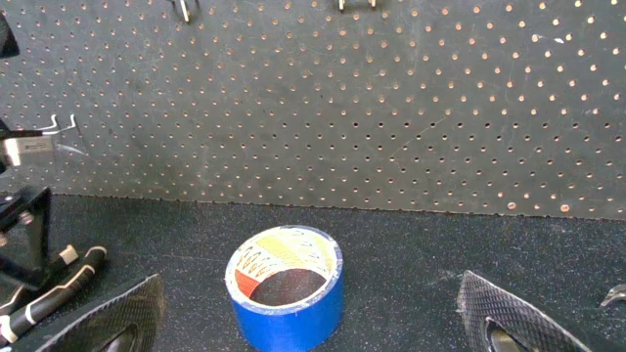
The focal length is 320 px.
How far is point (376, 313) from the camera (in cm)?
25.9
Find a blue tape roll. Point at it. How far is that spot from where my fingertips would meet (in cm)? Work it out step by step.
Where the fingertips would meet: at (312, 277), depth ≈ 9.9 cm
Blue tape roll: at (291, 327), depth ≈ 21.8 cm
Ahead = object depth − fingertip depth = 21.8 − 9.9 = 11.9 cm
Right of the fingertips ≈ -1.4 cm
Down from the fingertips ≈ 7.0 cm
Straight-line distance = √(ahead² + right² + down²) = √(11.9² + (-1.4)² + 7.0²) = 13.9 cm
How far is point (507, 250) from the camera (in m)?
0.308
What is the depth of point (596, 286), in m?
0.266
